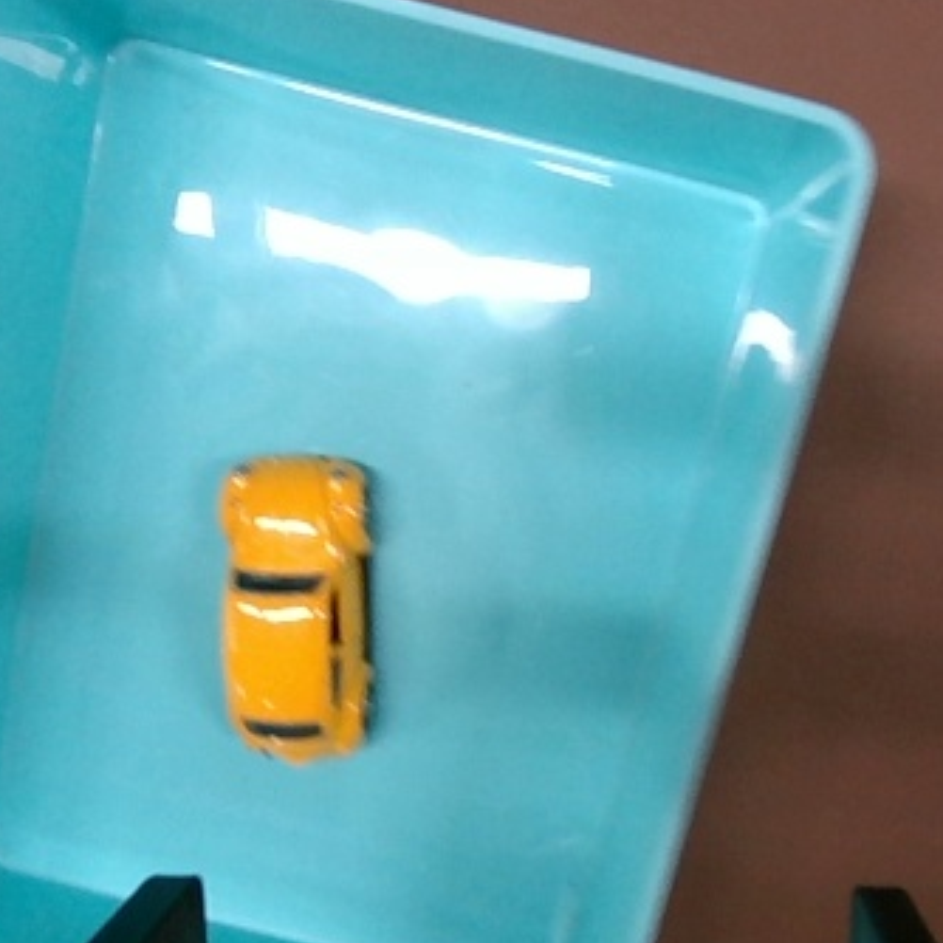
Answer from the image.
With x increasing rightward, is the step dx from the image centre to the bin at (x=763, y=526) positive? yes
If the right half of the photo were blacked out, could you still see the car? yes
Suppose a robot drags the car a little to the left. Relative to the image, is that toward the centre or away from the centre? away from the centre
